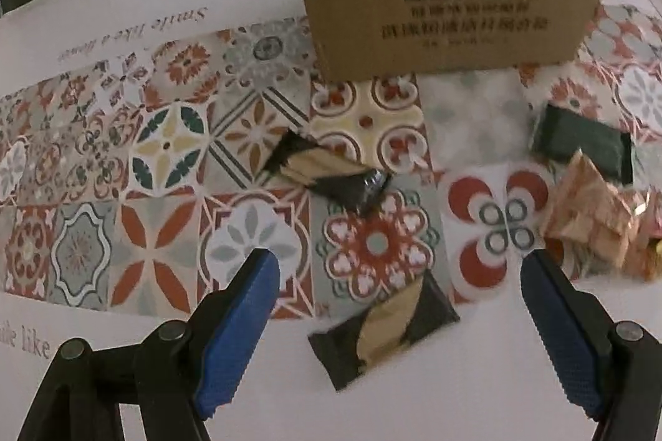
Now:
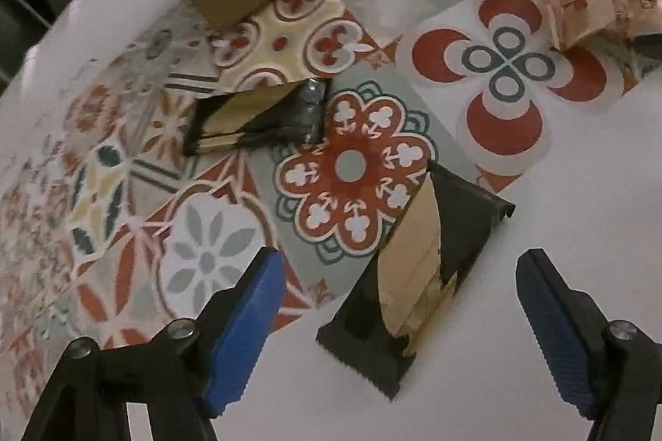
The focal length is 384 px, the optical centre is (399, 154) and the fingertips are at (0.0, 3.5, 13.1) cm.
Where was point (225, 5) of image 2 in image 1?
[340, 68]
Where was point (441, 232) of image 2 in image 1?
[413, 313]
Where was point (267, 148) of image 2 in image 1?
[326, 199]
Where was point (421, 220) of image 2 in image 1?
[406, 301]
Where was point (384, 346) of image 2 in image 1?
[350, 360]
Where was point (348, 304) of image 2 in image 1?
[339, 327]
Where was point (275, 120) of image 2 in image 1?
[342, 186]
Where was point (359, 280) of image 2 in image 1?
[353, 317]
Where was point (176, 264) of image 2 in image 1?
[224, 240]
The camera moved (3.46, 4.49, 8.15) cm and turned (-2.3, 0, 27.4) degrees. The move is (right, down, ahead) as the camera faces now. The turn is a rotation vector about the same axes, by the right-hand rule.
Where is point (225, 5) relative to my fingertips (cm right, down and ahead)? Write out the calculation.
Match in image 1: (340, 68)
Lens distortion: too large to triangulate
Depth ≈ 21.4 cm
Right of the camera ≈ -11.2 cm
Down from the camera ≈ -9.6 cm
Offset = (right, down, depth) − fingertips = (-11.2, -9.6, 21.4) − (0.0, 3.5, 13.1) = (-11.2, -13.1, 8.3) cm
If I closed now, would that point be between the fingertips? no
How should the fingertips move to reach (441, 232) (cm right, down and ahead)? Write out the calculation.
Match in image 1: (413, 313)
Lens distortion: too large to triangulate
Depth ≈ 14.2 cm
Right of the camera = (x − centre x) × depth ÷ focal length = (441 − 399) × 14.2 ÷ 384 = 1.6 cm
Down from the camera = (y − centre y) × depth ÷ focal length = (232 − 154) × 14.2 ÷ 384 = 2.9 cm
Offset = (right, down, depth) − fingertips = (1.6, 2.9, 14.2) − (0.0, 3.5, 13.1) = (1.6, -0.6, 1.1) cm
If I closed now, would that point be between the fingertips? maybe
